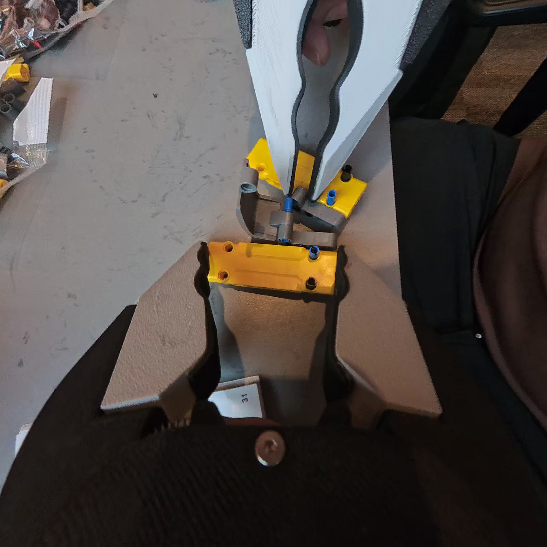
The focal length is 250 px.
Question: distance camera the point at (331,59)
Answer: 18.3 cm

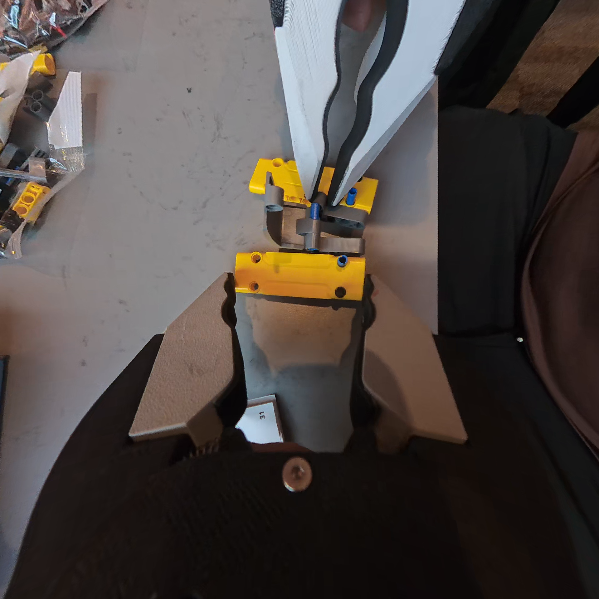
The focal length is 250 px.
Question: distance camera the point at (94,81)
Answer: 16.9 cm

